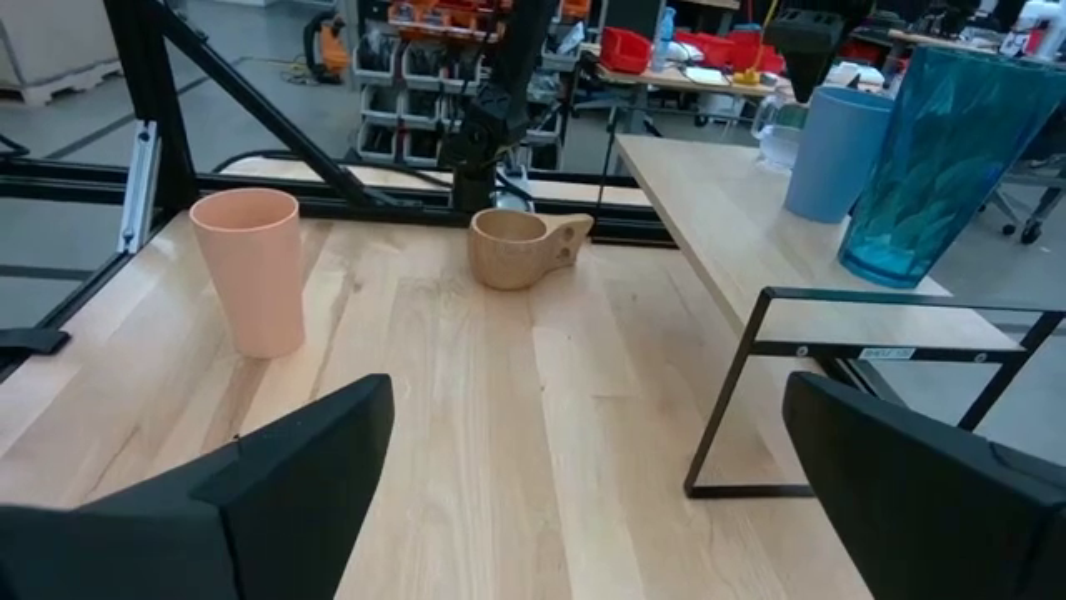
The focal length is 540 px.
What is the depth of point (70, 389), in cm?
41.1
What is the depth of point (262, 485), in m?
0.07
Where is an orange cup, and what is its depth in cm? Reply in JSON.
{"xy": [245, 242], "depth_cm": 39.5}
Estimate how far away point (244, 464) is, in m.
0.07
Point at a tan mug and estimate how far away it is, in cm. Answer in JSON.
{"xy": [523, 244], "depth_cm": 56.9}
